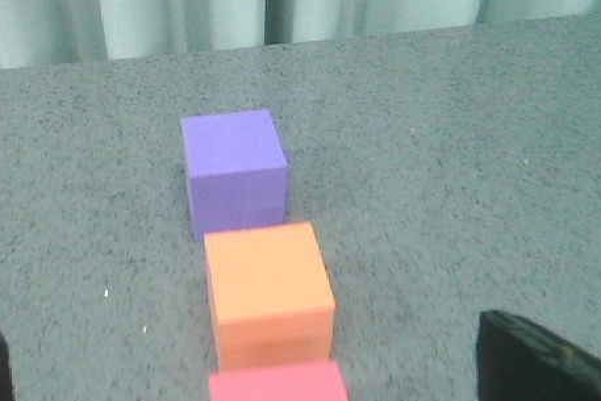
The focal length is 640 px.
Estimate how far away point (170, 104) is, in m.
0.54
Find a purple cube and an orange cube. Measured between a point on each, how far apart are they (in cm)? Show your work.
Purple cube: pixel (236, 163), depth ≈ 39.5 cm
Orange cube: pixel (271, 300), depth ≈ 31.8 cm
Offset across the image ≈ 7.6 cm
Depth offset = 39.5 − 31.8 = 7.7 cm
Total distance = √(offset across the image² + depth offset²) = √(7.6² + 7.7²) = 10.8 cm
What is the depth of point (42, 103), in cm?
54.3
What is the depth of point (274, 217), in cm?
42.6
